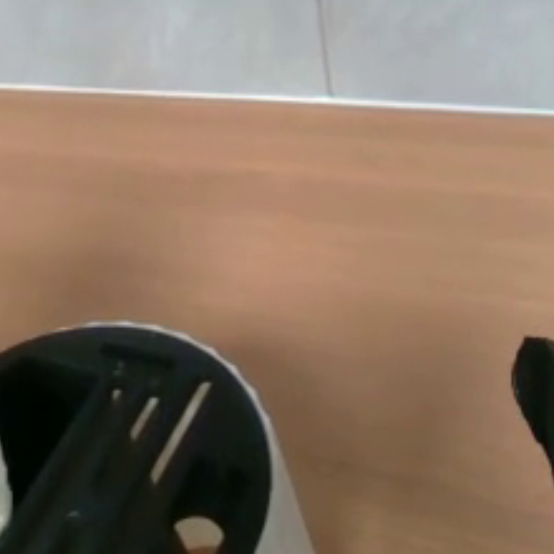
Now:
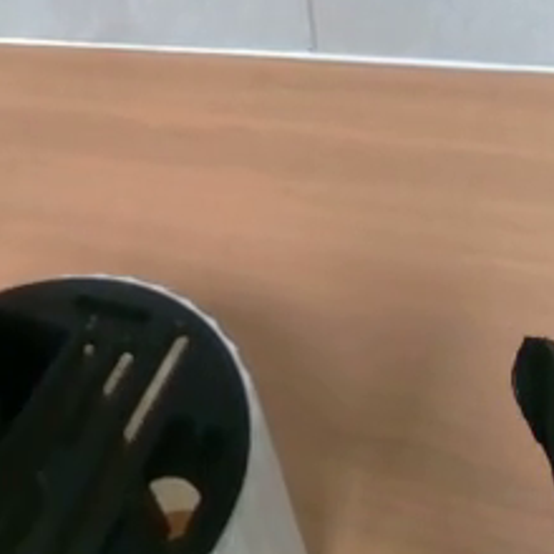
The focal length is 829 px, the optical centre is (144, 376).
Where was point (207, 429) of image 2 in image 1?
[230, 470]
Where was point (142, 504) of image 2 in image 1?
[167, 544]
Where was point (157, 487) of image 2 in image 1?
[182, 527]
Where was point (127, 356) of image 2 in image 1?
[153, 400]
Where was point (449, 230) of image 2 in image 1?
[463, 270]
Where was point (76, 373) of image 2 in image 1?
[104, 418]
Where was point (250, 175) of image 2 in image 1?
[268, 216]
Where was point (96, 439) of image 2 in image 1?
[123, 481]
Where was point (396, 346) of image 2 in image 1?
[412, 384]
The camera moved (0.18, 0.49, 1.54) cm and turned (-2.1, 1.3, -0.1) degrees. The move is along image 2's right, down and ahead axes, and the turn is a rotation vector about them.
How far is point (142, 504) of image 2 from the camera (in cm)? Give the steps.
In image 1: (167, 544)
Lens distortion: small
With the camera's turn undone = (167, 544) rotated by (2.1, -1.3, 0.1) degrees = (148, 513)
Shift in y = 513 - 504 = 9 px, too small to triangulate
Depth by eye ≈ 24.4 cm
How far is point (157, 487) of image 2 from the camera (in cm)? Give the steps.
In image 1: (182, 527)
Lens distortion: small
With the camera's turn undone = (182, 527) rotated by (2.1, -1.3, 0.1) degrees = (163, 496)
Shift in y = 496 - 487 = 9 px, too small to triangulate
Depth by eye ≈ 24.8 cm
